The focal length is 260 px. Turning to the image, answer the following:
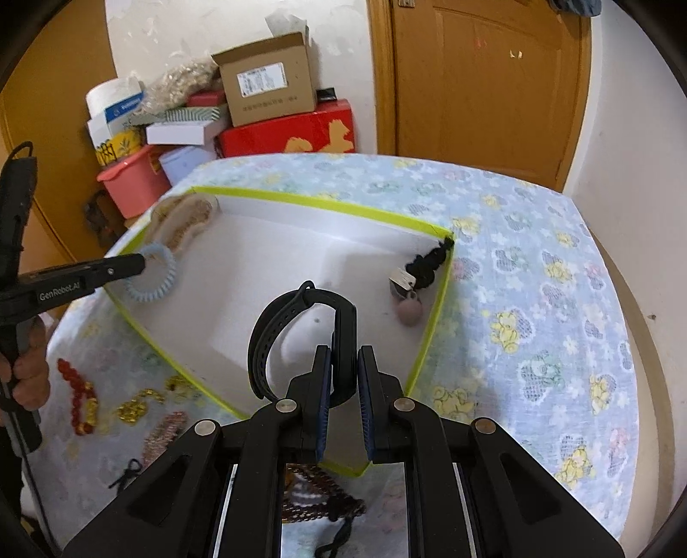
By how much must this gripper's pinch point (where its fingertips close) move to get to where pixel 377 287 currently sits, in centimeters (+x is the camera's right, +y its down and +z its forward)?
(2.2, -3.7, 4.6)

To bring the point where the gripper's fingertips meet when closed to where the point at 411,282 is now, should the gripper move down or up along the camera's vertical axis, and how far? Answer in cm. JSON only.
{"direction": "up", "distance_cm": 4.0}

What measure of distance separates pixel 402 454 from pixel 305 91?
0.78m

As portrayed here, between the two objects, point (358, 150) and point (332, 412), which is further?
point (358, 150)

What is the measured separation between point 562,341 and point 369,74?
879 mm

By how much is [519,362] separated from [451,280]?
74mm

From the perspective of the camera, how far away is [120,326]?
6.89 inches

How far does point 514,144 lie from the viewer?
2.462ft

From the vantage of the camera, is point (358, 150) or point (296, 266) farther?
point (358, 150)

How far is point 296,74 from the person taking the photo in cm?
52.4

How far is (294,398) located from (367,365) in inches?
1.27

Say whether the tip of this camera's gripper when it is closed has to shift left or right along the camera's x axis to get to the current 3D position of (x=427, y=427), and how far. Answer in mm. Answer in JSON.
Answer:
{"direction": "right", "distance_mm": 24}

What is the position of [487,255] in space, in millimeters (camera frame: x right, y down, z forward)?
(116, -26, 186)

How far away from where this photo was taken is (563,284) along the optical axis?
0.16 metres

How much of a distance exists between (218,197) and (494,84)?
0.94 metres

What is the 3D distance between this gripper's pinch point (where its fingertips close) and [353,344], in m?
0.01

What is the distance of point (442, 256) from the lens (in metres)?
0.15

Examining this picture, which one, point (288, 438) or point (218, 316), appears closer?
point (288, 438)

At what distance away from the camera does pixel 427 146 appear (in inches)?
31.57

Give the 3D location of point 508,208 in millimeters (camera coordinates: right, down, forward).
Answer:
(171, -82, 224)

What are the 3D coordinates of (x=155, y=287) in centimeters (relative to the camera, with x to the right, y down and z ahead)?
(-16.9, 0.0, 19.5)

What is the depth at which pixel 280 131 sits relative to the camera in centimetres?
63.8

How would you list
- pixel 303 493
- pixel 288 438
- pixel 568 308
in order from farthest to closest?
pixel 568 308 → pixel 303 493 → pixel 288 438

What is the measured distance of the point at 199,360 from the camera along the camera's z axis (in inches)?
5.95

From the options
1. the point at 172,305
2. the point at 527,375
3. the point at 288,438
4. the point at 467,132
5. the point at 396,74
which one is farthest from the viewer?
the point at 467,132

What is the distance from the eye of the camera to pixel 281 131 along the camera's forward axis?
640mm

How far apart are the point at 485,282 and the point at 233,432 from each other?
0.580 feet
